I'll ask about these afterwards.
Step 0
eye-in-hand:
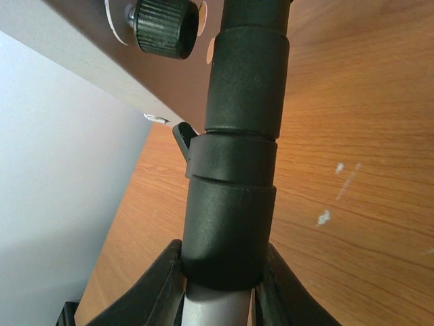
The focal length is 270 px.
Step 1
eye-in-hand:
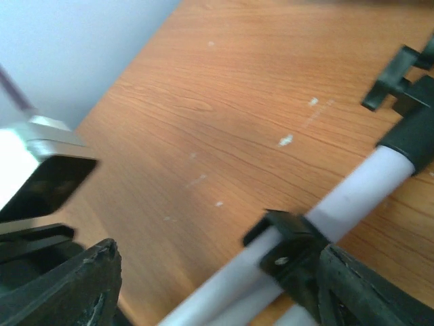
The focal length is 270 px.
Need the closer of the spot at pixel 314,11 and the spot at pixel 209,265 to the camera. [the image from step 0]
The spot at pixel 209,265.

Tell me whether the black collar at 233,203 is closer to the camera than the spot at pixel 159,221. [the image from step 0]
Yes.

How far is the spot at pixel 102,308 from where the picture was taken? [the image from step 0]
About 0.424 metres.

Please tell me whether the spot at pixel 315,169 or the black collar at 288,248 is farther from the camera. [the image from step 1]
The spot at pixel 315,169.

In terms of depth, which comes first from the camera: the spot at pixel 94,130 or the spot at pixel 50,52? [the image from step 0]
The spot at pixel 50,52.

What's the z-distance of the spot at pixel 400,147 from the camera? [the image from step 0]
About 0.165 metres.

